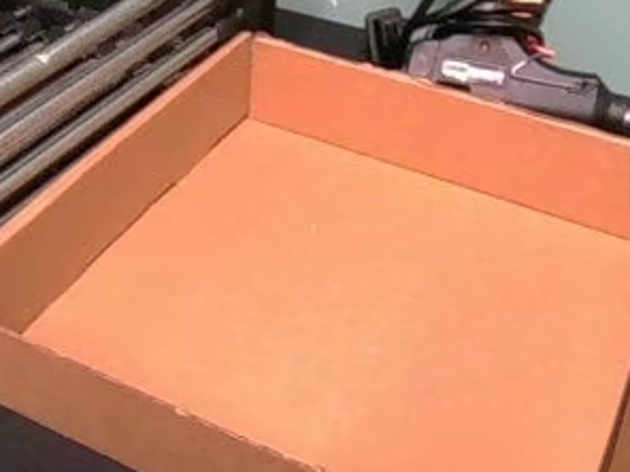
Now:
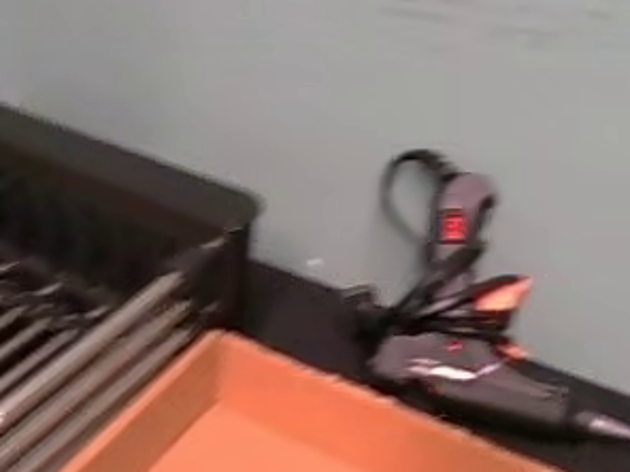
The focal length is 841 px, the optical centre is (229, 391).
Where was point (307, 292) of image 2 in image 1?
[329, 31]
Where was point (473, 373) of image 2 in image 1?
[504, 71]
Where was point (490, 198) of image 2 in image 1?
out of view
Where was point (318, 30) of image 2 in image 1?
out of view
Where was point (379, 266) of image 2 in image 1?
out of view
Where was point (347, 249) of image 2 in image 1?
out of view
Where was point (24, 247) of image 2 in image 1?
out of view
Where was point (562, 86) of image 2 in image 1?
out of view
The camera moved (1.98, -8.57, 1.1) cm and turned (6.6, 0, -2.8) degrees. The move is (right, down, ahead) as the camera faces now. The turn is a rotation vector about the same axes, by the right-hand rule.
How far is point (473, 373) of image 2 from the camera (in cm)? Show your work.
In image 1: (504, 71)
Lens distortion: small
Without the rotation = (504, 71) rotated by (-6.6, 0, 2.8) degrees = (507, 191)
Disparity in y = 191 - 373 = -182 px
Pixels from centre = 191 - 391 = -200 px
Depth = (focal length * move down - pixels from centre * move ahead) / disparity = (841 * (-8.57) - (-200) * 1.1) / (-182) = (-7207.37 - (-220)) / (-182) = -6987.37 / (-182) = 38.4 cm
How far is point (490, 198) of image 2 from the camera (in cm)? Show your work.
In image 1: out of view, so can't triangulate
Depth ~ 37.6 cm
